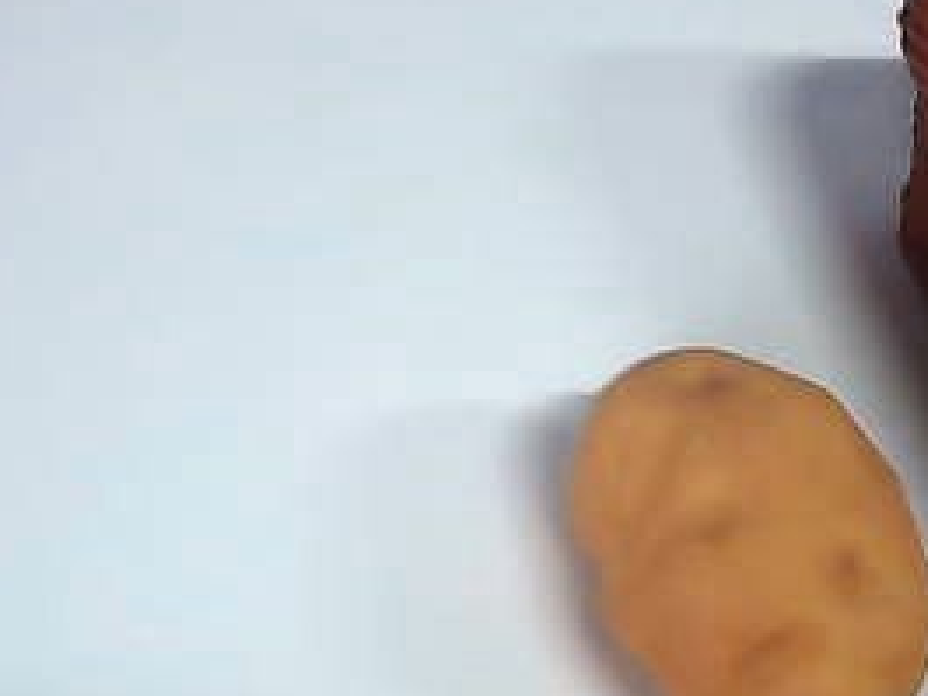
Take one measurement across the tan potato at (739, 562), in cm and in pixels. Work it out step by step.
Physical size ≈ 6.4 cm
Edge pixels: (625, 643), (885, 459)
Size in pixels = √((885 - 625)² + (643 - 459)²) = 319 px
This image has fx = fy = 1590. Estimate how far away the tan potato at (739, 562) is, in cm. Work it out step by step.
Depth = focal length · physical size / size in pixels = 1590 · 6.4 / 319 = 31.9 cm
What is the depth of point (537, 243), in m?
0.388
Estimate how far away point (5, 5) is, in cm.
35.4
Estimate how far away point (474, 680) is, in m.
0.323
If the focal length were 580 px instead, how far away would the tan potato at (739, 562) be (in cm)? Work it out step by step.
Depth = focal length · physical size / size in pixels = 580 · 6.4 / 319 = 11.6 cm
